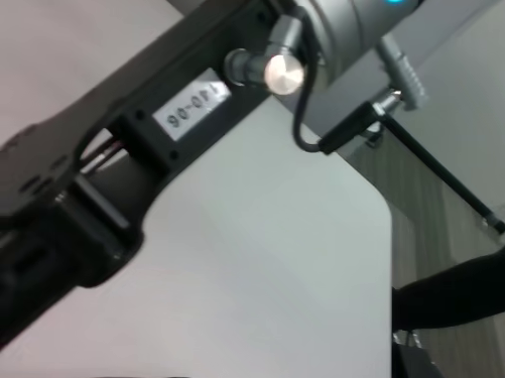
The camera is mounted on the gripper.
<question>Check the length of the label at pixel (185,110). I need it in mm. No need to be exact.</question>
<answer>20</answer>
